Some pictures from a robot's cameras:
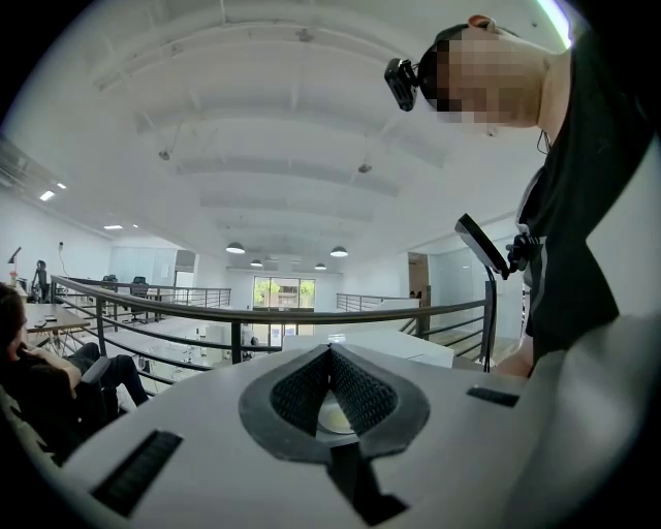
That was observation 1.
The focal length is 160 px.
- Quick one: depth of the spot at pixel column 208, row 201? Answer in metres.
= 3.90
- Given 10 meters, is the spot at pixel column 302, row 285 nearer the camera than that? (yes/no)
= yes
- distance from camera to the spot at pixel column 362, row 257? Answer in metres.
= 6.05
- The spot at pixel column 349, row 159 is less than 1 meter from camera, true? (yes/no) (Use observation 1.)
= no
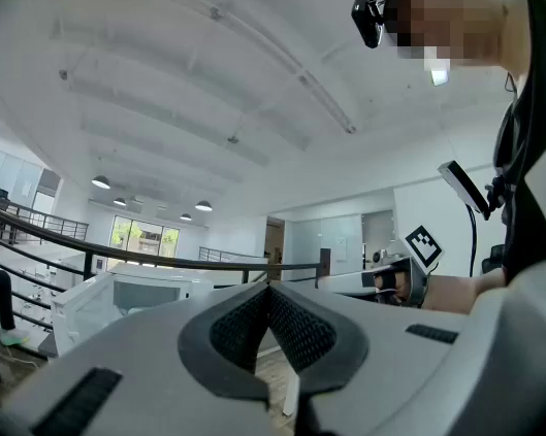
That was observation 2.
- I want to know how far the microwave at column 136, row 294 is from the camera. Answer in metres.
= 0.63
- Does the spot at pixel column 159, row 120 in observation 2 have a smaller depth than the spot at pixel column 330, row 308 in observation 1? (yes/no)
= yes
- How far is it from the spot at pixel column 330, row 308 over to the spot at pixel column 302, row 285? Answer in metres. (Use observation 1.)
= 1.78
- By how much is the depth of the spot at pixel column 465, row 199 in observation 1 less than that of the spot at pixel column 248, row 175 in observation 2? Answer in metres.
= 3.18
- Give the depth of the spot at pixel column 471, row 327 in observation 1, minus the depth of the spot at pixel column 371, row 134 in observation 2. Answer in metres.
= 0.73
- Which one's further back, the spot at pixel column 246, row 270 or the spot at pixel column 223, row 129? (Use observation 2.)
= spot at pixel column 223, row 129
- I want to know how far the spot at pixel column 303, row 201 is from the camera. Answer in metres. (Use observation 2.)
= 3.53
